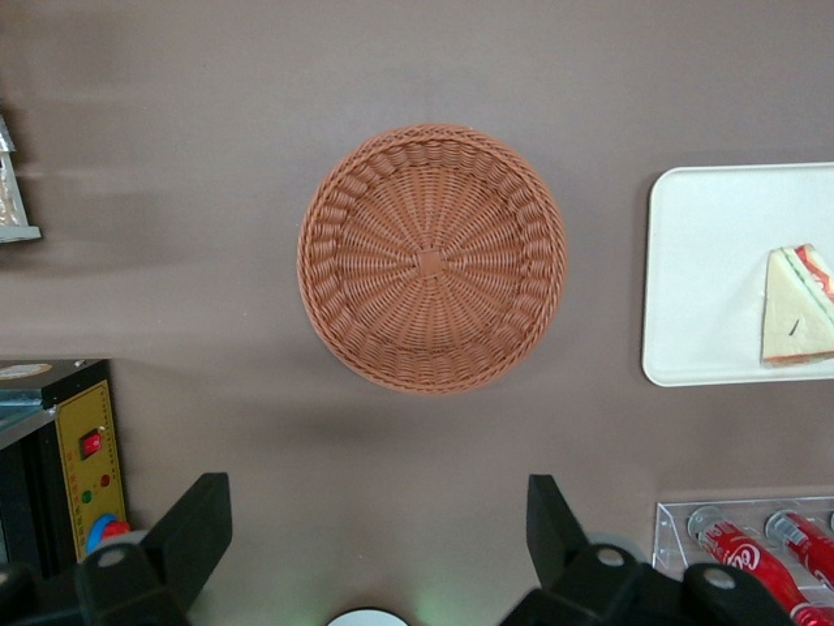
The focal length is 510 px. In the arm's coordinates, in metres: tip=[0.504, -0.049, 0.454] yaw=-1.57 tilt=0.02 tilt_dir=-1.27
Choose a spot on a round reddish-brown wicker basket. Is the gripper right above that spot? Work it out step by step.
Round reddish-brown wicker basket: at (433, 257)
Spot straight below the gripper: (401, 304)
Offset right in the picture ≈ 0.038 m
Offset up in the picture ≈ 0.054 m
Picture right, in the arm's axes = (cos(yaw), sin(yaw)) = (cos(-1.57), sin(-1.57)) = (0.001, -1.000)
Picture up, in the arm's axes = (-sin(yaw), cos(yaw)) = (1.000, 0.001)
Move = offset right · picture right + offset up · picture up = 0.038 · (0.001, -1.000) + 0.054 · (1.000, 0.001) = (0.054, -0.038) m
New position = tip + move = (0.504, -0.049) + (0.054, -0.038) = (0.558, -0.087) m
Length of the move = √(0.054² + (-0.038)²) = 0.066 m
Lined up (within 0.02 m)? 0.066 ≥ 0.02, so no
